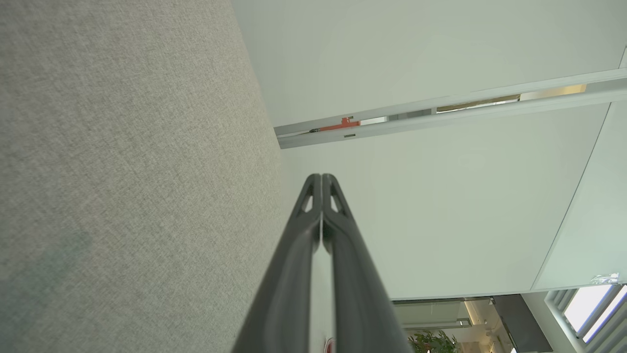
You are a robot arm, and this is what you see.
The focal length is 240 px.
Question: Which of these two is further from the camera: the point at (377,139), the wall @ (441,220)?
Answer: I'd go with the wall @ (441,220).

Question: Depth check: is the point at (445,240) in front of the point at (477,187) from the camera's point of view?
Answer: no

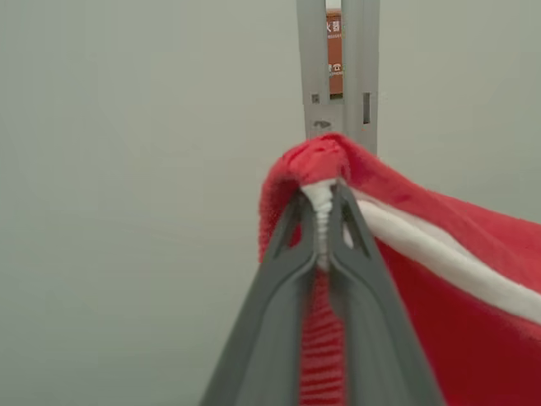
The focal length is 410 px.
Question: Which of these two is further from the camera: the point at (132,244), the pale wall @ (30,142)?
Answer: I'd go with the point at (132,244).

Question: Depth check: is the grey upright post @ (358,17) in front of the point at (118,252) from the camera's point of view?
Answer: yes

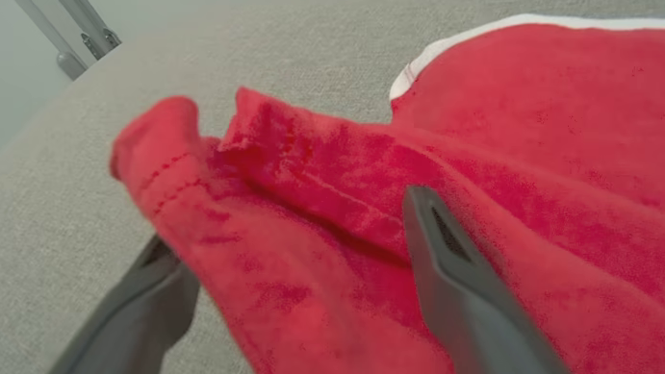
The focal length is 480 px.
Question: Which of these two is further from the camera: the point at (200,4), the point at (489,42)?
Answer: I'd go with the point at (200,4).

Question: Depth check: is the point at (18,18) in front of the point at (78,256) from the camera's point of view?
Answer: no

